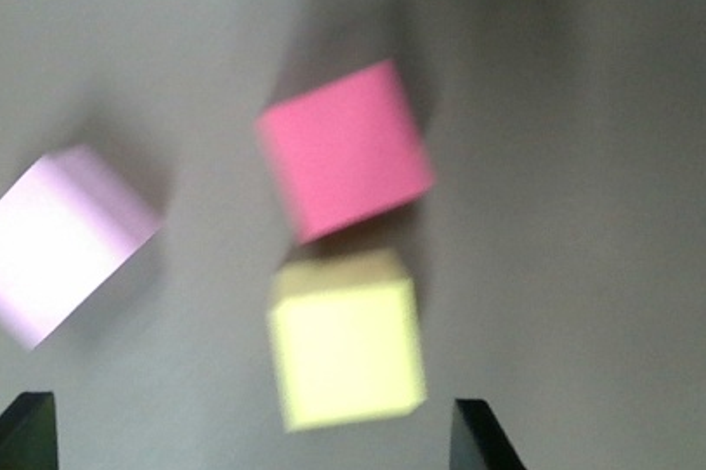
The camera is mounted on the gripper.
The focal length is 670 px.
Question: Distance and direction, both horizontal and vertical, from the gripper's aim to the purple block at (x=70, y=222) in inches? Reply in plain English.
Answer: Just 3.6 in to the left and 1.2 in up.

Question: How close are the fingertips to the yellow foam cube, distance-wise in inches? Reply in plain English.
Answer: The gap is 5.7 in.

Question: The purple block at (x=70, y=222) — how far ahead of the fingertips along the approach axis in inches? Reply in plain English.
Answer: Roughly 5.6 in ahead of the tips.

